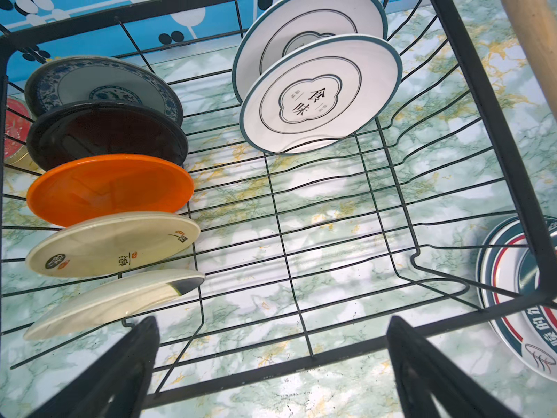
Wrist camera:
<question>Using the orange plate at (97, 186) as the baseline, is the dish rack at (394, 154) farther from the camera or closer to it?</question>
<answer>Farther</answer>
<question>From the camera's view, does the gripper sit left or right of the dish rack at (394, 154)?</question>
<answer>Left</answer>
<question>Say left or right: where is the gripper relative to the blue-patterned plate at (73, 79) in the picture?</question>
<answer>Right</answer>
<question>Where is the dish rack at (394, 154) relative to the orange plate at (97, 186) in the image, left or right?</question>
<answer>Right</answer>
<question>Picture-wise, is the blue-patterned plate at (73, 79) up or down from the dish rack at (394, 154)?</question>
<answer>Up</answer>
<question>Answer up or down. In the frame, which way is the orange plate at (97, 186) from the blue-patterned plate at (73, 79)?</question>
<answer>Down</answer>
